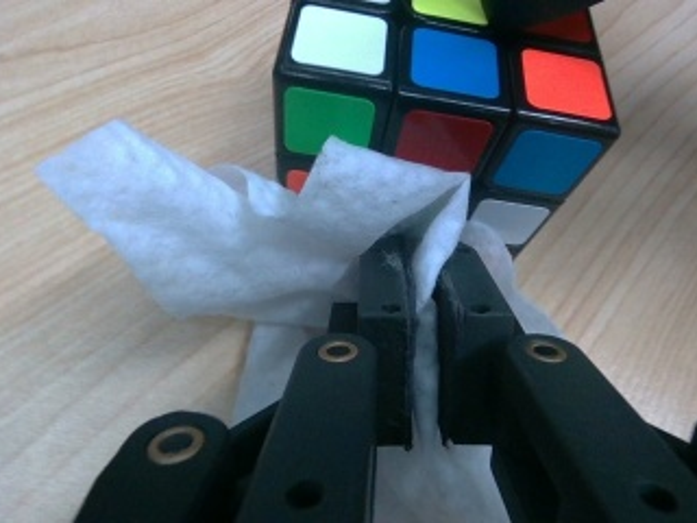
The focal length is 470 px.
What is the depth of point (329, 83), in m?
0.072
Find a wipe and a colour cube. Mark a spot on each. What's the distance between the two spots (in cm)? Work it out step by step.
Wipe: at (240, 249), depth ≈ 8.9 cm
Colour cube: at (465, 94), depth ≈ 7.5 cm
Offset in the image plane ≈ 4.6 cm
Depth offset = 8.9 - 7.5 = 1.4 cm
Straight-line distance = √(offset in the image plane² + depth offset²) = √(4.6² + 1.4²) = 4.8 cm
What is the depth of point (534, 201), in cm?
9.5
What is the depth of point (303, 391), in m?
0.056
